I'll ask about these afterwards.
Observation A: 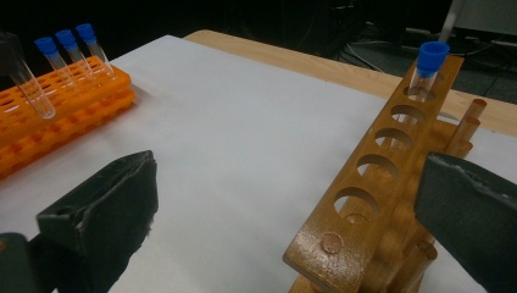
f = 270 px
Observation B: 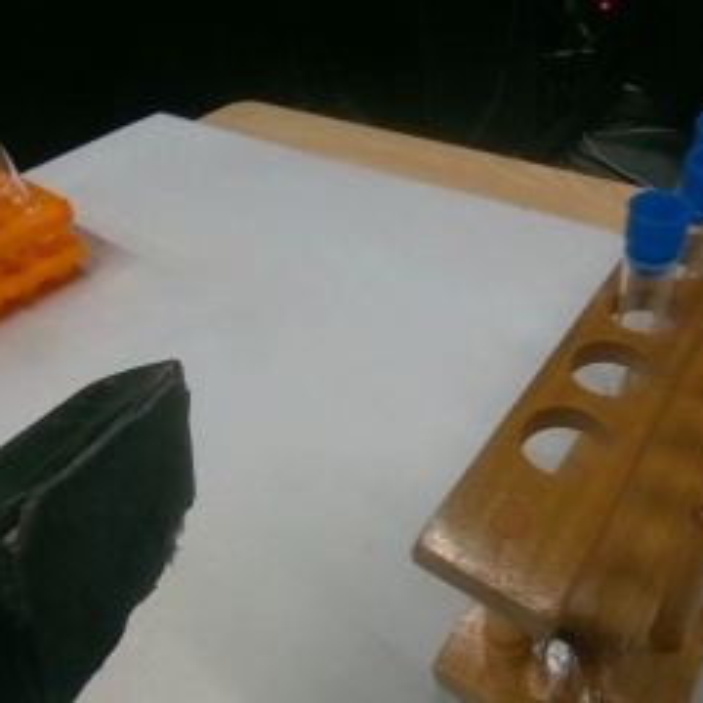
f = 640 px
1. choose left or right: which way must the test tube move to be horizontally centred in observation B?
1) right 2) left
2
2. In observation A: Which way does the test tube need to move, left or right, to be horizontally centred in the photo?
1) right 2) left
1
